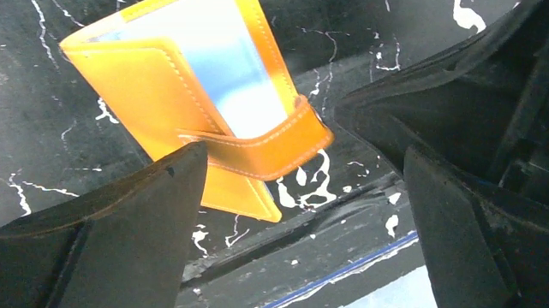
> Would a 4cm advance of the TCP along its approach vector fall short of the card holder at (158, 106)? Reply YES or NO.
NO
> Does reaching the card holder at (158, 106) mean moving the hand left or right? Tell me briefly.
Should be left.
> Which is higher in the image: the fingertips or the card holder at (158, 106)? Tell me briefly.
In the image, the card holder at (158, 106) appears higher than the fingertips.
